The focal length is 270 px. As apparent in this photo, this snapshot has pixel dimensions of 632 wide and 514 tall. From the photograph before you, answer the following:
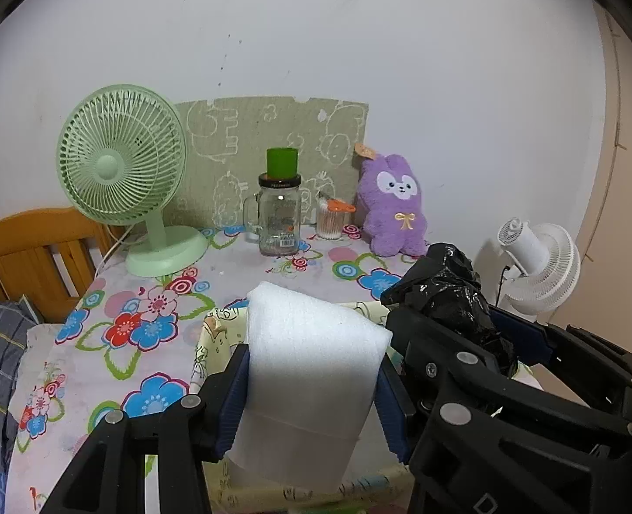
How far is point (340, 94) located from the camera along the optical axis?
0.474 m

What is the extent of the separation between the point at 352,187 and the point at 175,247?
388mm

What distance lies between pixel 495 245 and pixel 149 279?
3.078 ft

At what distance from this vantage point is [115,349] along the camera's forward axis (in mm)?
261

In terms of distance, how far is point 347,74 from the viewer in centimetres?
45.1

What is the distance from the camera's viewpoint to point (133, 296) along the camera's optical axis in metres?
0.355

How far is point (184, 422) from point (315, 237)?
504 millimetres

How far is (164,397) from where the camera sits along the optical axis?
0.732 ft

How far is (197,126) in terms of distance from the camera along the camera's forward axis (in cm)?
45.7

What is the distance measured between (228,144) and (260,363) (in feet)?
1.646

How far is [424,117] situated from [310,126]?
260 mm

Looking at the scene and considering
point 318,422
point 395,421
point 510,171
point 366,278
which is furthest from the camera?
point 510,171

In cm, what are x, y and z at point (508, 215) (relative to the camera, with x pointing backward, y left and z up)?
(-68.8, -60.9, 14.5)

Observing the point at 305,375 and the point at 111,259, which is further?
the point at 111,259

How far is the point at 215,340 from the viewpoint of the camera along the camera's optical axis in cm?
20.0

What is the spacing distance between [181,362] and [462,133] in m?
0.726

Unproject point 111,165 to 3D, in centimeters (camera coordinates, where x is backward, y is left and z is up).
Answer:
(-25.7, 26.0, 12.5)

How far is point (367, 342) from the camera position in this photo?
0.101 meters

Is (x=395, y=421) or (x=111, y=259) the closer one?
(x=395, y=421)

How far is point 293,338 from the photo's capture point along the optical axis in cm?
10.1

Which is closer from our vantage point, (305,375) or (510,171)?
(305,375)

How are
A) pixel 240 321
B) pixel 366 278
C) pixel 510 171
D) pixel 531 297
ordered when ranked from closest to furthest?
pixel 240 321 < pixel 366 278 < pixel 531 297 < pixel 510 171

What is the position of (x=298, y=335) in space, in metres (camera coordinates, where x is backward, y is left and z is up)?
(-0.102, 0.007, -0.030)
